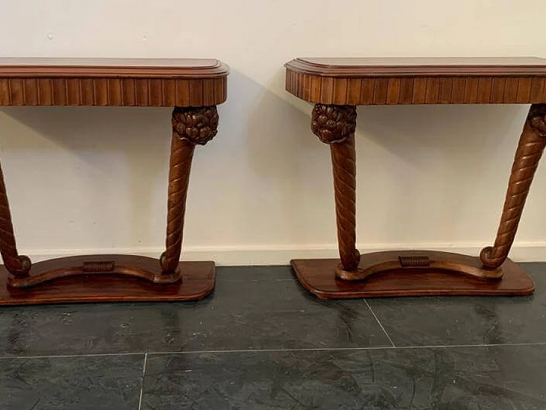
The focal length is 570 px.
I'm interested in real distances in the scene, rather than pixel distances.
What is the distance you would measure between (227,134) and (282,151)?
211mm

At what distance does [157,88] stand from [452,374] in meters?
1.10

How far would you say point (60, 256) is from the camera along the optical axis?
2039 mm

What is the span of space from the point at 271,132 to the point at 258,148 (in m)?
0.07

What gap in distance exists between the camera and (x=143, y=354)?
1.57m

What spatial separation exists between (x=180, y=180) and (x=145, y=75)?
1.22ft

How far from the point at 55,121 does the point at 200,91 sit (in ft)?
2.11

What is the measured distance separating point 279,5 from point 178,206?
29.9 inches

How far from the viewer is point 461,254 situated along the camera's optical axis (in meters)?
2.22

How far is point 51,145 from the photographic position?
1.93 meters

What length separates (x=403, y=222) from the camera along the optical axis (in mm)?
2205

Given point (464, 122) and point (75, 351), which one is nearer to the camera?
point (75, 351)

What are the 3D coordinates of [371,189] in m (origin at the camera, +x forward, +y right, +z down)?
(2.15, 0.36, -0.06)

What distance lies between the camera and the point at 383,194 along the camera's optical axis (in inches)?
84.9

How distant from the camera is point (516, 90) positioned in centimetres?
170

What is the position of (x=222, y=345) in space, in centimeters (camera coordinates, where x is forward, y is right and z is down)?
(164, -14, 40)

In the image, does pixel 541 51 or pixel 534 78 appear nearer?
pixel 534 78

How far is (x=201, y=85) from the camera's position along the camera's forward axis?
157 cm

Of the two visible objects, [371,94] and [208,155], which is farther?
[208,155]

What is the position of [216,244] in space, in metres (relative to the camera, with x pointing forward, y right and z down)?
(2.13, -0.21, 0.15)

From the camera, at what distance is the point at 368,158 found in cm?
211
